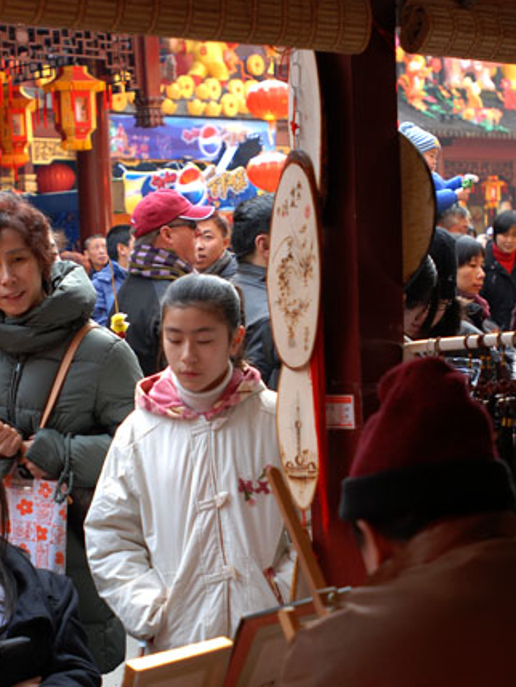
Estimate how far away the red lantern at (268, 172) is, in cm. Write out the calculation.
Edges: (266, 151), (266, 193)
Real span: about 23.8 cm
Apparent span = 193 - 151 = 42 px
Focal length: about 1240 px
Distance from the camera = focal length * real span / apparent span = 1240 * 23.8 / 42 = 702.7 cm
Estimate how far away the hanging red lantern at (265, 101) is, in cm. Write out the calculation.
Edges: (245, 101), (289, 101)
Real span: about 29.8 cm
Apparent span = 289 - 245 = 44 px
Distance from the camera = focal length * real span / apparent span = 1240 * 29.8 / 44 = 839.8 cm
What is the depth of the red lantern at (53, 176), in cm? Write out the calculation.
Edges: (36, 177), (76, 177)
Real span: about 36.7 cm
Apparent span = 76 - 36 = 40 px
Distance from the camera = focal length * real span / apparent span = 1240 * 36.7 / 40 = 1137.7 cm
